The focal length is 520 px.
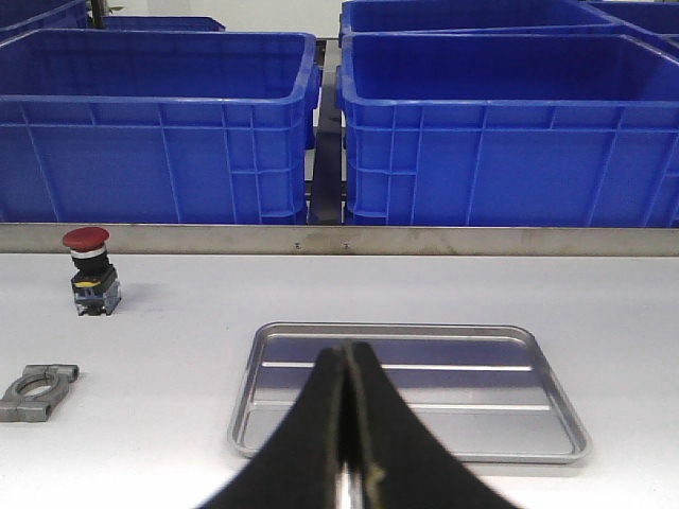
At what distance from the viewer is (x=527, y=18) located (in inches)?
41.47

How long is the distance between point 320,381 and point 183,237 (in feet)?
1.765

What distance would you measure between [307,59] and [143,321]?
1.246ft

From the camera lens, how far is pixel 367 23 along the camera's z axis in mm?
1068

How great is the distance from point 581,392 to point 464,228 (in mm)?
239

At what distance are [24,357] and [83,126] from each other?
0.240 metres

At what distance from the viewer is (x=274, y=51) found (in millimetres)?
795

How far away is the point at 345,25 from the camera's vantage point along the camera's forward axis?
33.59 inches

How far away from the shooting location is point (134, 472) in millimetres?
330

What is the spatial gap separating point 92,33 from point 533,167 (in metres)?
0.655

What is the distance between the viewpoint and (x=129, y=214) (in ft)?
1.980

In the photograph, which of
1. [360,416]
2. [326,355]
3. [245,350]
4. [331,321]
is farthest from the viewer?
[331,321]

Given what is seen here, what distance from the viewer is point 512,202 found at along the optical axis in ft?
1.918

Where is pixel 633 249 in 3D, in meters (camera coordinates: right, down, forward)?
(0.338, 0.008, 0.599)

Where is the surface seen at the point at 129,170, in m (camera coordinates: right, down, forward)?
(-0.224, -0.079, 0.571)

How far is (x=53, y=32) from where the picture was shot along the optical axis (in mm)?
782

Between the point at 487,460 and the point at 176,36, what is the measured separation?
71.6cm

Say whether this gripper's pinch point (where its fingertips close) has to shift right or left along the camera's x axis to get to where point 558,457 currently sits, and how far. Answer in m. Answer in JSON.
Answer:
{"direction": "right", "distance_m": 0.137}

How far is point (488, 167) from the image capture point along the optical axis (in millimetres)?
561

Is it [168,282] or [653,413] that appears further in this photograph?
[168,282]

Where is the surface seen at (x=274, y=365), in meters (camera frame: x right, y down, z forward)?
(-0.050, 0.099, 0.421)

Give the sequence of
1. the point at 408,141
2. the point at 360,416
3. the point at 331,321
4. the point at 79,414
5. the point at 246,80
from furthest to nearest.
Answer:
the point at 246,80 → the point at 408,141 → the point at 331,321 → the point at 79,414 → the point at 360,416

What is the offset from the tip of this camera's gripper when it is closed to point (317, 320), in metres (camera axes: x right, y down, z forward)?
(-0.020, 0.041, 0.369)

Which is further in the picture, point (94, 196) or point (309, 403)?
point (94, 196)

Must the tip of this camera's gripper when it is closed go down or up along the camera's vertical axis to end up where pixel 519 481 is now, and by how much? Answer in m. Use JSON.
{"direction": "down", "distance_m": 0.116}

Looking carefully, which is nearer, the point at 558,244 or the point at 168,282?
the point at 168,282

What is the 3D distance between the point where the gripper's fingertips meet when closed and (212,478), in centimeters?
25.1
